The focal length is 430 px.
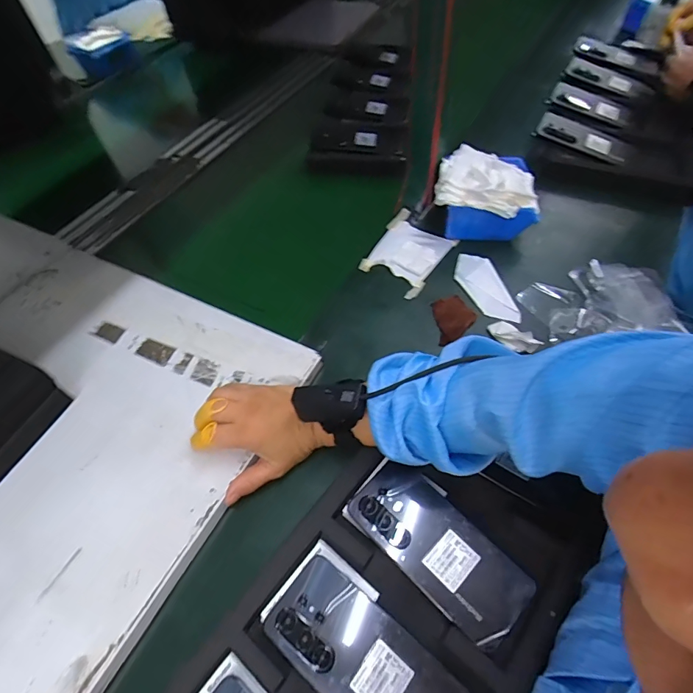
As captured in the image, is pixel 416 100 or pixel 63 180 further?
pixel 63 180

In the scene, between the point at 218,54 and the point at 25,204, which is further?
the point at 25,204

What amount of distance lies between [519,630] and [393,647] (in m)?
0.105

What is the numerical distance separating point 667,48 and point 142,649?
4.323 feet

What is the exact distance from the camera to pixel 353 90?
962 millimetres

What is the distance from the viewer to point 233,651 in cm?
35.7

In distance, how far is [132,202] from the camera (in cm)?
84.1

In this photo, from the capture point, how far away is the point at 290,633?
1.196ft

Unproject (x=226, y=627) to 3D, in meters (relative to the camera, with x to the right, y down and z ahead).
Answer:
(-0.103, 0.241, 0.368)

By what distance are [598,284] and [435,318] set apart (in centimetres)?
24.0

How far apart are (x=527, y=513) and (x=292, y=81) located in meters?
1.226

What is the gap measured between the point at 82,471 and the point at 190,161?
62.8 cm

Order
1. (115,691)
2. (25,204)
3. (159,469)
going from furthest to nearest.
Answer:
1. (25,204)
2. (159,469)
3. (115,691)

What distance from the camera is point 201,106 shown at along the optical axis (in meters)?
1.373

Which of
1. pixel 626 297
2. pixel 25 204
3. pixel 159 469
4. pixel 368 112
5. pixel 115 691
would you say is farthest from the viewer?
pixel 25 204

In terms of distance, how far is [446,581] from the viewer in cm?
38.2

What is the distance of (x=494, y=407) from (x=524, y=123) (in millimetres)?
764

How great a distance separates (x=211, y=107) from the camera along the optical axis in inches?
53.68

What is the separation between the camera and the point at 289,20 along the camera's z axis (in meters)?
1.308

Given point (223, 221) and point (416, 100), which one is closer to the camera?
point (416, 100)

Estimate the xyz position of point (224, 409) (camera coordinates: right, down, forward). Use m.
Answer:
(-0.122, 0.063, 0.430)

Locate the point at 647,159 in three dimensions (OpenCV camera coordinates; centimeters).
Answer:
(53.0, -33.0, 75.7)

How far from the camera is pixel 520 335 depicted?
1.745ft
